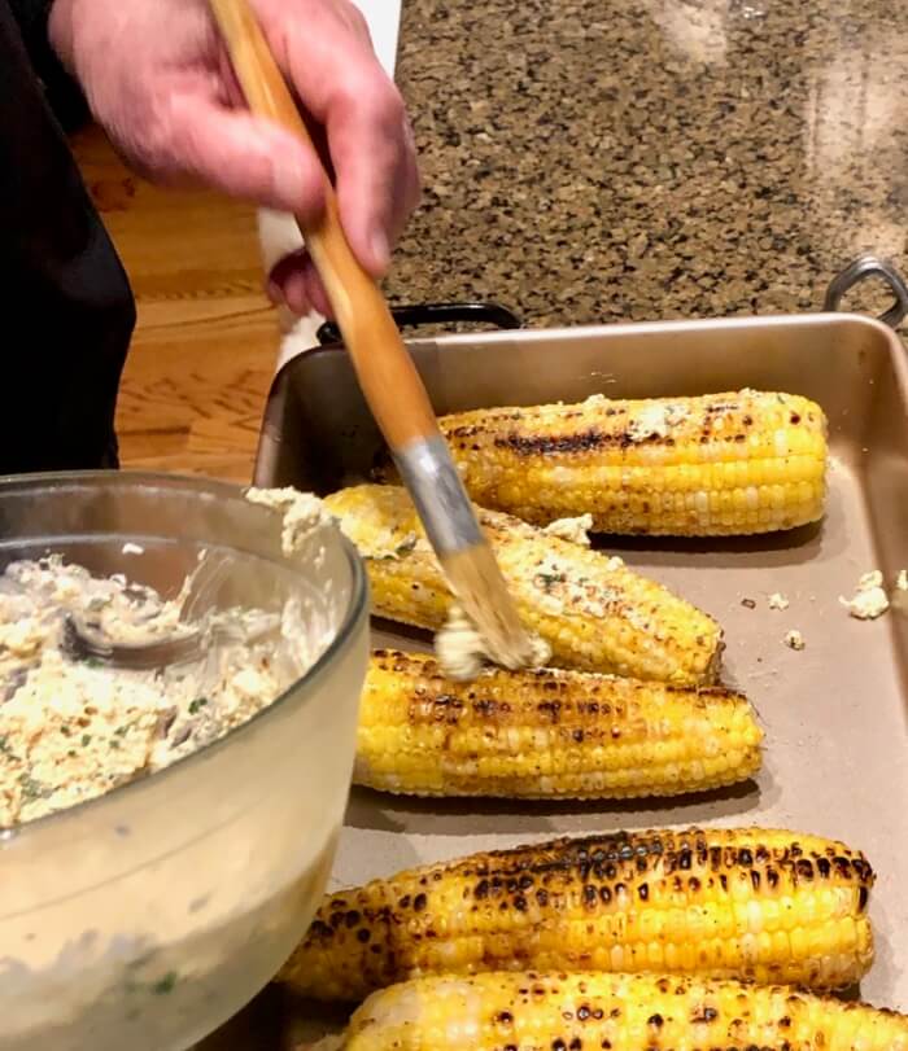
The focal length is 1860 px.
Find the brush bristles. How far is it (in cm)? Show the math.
Pixel: (489, 605)
Edge pixels: (461, 551), (520, 668)
Size in the image = √((520 − 461)² + (668 − 551)²) = 131 px
Actual size ≈ 4.5 cm
Distance from the camera = focal length × actual size ÷ size in the image = 1860 × 4.5 ÷ 131 = 63.9 cm
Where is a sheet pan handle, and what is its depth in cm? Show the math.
Pixel: (439, 318)
Edge pixels: (319, 328), (514, 312)
Size in the image = √((514 − 319)² + (328 − 312)²) = 196 px
Actual size ≈ 8.1 cm
Distance from the camera = focal length × actual size ÷ size in the image = 1860 × 8.1 ÷ 196 = 76.9 cm
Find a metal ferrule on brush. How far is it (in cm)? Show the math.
Pixel: (439, 495)
Edge pixels: (415, 442), (463, 550)
Size in the image = √((463 − 415)² + (550 − 442)²) = 118 px
Actual size ≈ 3.9 cm
Distance from the camera = focal length × actual size ÷ size in the image = 1860 × 3.9 ÷ 118 = 61.5 cm
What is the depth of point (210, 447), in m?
1.01
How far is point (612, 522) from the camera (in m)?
0.75
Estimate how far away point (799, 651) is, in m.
0.70
